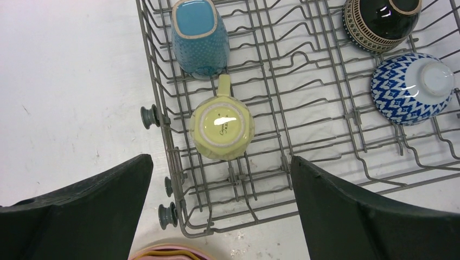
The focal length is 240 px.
Operator: On which side of the gripper does the blue-white bowl at (413, 84) appear in the picture, right or left?
Robot: right
Operator: Gripper needs to line up with the light-blue mug at (200, 36). Right or left?
Robot: left
Operator: relative to the light-blue mug at (200, 36), is the blue-white bowl at (413, 84) down or up in the photo
Robot: down
Operator: Moving the gripper 10cm ahead, are its fingertips left short of the light-blue mug at (200, 36)?
Robot: yes
